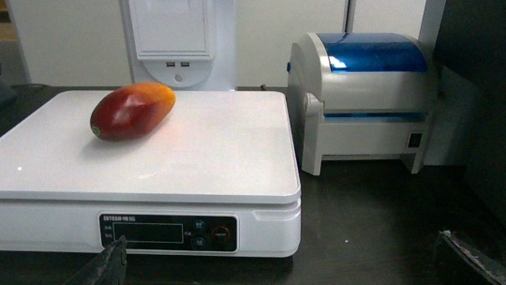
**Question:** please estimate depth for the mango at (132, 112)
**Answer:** approximately 16.4 inches

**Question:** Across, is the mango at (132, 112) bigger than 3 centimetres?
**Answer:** yes

